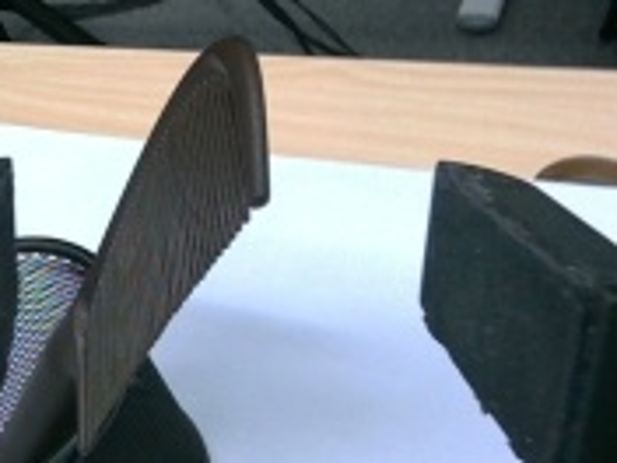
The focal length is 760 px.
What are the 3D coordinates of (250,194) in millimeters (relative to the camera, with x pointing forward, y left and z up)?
(116, 9, 6)

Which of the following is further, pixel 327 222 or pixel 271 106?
pixel 271 106

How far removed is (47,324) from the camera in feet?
0.839

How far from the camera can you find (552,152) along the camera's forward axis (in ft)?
1.252

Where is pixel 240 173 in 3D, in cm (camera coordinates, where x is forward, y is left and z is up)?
(12.1, 1.1, 0.9)

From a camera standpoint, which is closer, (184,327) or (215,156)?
(215,156)

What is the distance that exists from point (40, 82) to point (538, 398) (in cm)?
46.8

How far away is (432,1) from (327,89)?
114.8cm

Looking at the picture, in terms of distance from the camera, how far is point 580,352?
78 millimetres

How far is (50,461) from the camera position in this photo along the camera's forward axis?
184 millimetres

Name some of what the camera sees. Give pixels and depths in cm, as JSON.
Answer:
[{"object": "comb", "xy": [159, 257], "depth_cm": 15.0}]

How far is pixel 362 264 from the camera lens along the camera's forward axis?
330 mm

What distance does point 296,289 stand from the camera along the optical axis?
0.328m

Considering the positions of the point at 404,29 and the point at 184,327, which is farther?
the point at 404,29

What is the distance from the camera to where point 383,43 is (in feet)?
4.747

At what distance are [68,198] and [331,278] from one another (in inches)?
5.88

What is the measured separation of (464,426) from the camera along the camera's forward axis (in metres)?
0.282

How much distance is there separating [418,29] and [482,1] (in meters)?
0.117
